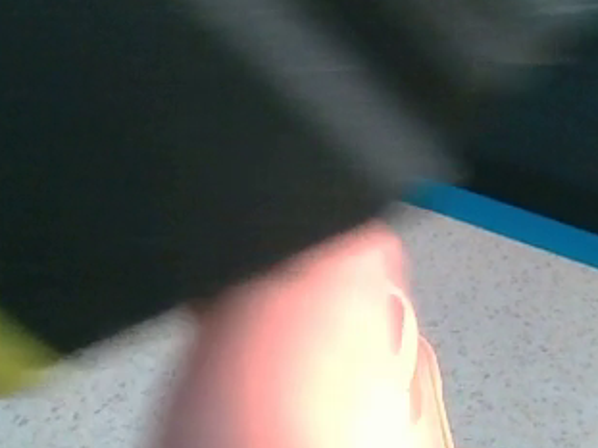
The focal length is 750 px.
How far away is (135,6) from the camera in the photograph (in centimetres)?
5.1

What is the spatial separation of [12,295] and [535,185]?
664 mm

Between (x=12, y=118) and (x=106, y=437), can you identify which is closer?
(x=12, y=118)

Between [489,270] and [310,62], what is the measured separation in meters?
0.562

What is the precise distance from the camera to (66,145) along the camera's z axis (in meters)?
0.054

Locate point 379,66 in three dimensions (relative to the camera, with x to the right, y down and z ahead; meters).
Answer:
(0.006, -0.013, 0.059)

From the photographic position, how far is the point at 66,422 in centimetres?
41.7

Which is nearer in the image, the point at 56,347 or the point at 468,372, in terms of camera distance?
the point at 56,347

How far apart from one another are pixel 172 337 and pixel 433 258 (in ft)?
0.733

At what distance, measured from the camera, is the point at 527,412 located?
470 mm

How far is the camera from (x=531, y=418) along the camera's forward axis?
468mm

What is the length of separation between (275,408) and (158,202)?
17mm

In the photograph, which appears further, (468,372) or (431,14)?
(468,372)

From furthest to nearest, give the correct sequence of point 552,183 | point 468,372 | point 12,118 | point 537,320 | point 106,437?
point 552,183 > point 537,320 > point 468,372 > point 106,437 > point 12,118

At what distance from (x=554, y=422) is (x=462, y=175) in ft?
0.950

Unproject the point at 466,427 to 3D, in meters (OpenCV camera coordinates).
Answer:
(0.103, 0.125, 0.454)

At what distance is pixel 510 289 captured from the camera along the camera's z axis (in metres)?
0.575

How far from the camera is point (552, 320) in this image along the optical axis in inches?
21.71

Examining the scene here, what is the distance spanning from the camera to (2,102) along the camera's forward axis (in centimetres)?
5.3

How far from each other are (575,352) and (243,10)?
0.524 m

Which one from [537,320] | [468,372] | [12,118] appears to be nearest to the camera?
[12,118]

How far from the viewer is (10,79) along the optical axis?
5.2 cm

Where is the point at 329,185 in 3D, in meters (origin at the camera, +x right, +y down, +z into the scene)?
(0.002, -0.003, 0.056)
